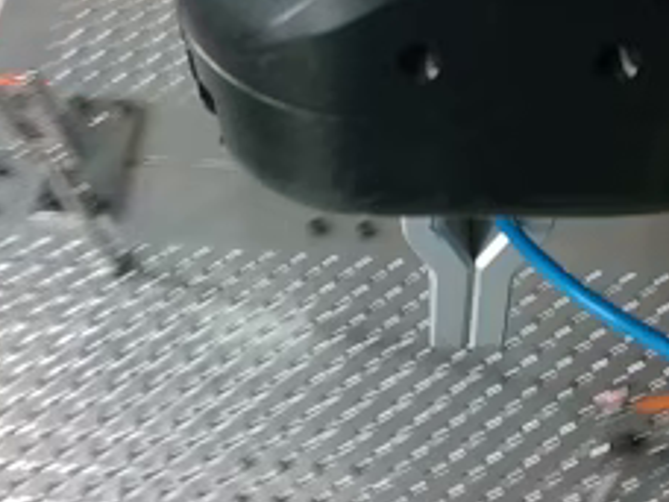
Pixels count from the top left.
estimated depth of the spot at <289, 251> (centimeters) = 55.4
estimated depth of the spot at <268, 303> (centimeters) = 53.4
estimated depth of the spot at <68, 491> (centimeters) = 48.2
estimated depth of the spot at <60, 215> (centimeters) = 57.7
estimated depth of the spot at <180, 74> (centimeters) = 63.9
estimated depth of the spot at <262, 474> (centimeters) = 47.8
